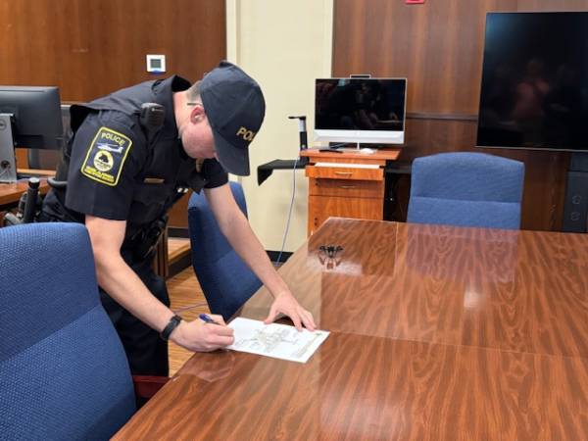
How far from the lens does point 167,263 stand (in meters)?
3.87

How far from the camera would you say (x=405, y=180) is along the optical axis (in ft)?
14.0

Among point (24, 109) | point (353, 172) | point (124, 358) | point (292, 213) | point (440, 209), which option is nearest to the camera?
point (124, 358)

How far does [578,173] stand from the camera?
3.68 metres

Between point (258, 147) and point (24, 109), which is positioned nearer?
point (24, 109)

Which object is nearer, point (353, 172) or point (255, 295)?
point (255, 295)

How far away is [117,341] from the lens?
1234 millimetres

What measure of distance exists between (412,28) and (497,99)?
79 centimetres

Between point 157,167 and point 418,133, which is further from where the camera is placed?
point 418,133

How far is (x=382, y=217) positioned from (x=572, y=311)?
2289 millimetres

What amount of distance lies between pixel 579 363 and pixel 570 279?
0.63 meters

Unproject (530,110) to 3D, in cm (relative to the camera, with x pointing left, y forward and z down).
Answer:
(-144, 368, -67)

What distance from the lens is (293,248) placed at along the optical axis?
457cm

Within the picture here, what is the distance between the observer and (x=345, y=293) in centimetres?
167

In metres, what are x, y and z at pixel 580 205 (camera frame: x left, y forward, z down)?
(-1.75, 3.69, -0.09)

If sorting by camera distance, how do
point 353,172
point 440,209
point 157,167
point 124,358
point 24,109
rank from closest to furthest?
point 124,358, point 157,167, point 440,209, point 24,109, point 353,172

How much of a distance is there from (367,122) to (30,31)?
9.36 ft

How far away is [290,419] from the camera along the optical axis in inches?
40.4

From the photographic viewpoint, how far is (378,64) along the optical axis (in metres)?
4.17

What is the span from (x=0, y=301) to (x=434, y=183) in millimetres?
2012

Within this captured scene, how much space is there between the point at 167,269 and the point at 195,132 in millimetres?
2588

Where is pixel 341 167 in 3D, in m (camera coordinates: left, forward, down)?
(-0.29, 3.68, -0.32)

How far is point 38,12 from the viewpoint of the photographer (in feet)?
15.6
